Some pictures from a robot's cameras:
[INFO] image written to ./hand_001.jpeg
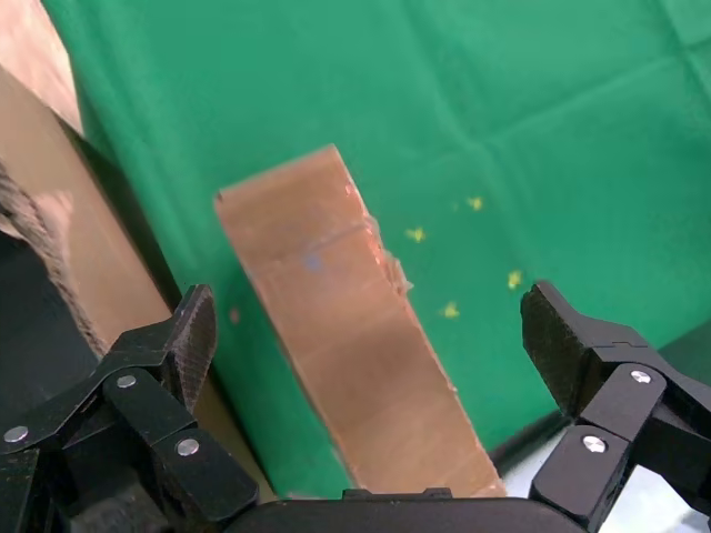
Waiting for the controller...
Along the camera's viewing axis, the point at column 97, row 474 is 3.9 inches out.
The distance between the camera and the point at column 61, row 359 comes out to 16.0 inches.
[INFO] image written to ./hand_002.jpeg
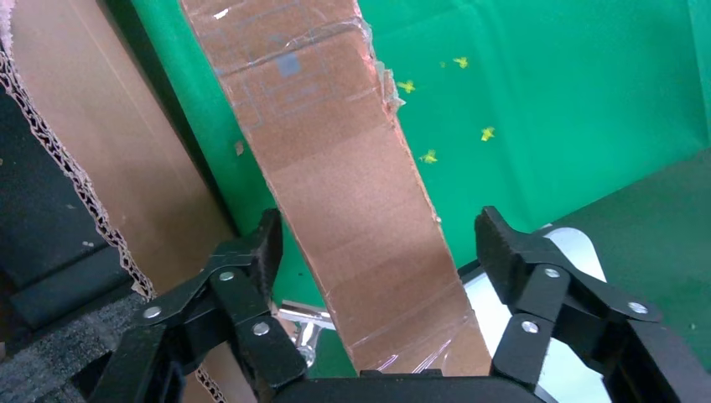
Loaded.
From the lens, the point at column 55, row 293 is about 12.4 inches away.
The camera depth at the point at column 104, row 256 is 12.7 inches.
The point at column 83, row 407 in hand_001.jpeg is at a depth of 3.9 inches.
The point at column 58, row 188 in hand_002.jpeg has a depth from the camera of 13.1 inches.
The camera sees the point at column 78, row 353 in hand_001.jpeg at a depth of 16.2 inches.
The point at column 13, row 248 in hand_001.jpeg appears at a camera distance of 15.6 inches.
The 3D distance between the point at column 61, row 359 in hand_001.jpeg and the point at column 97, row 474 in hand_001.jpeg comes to 14.6 inches.
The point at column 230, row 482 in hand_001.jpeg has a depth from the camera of 3.1 inches.
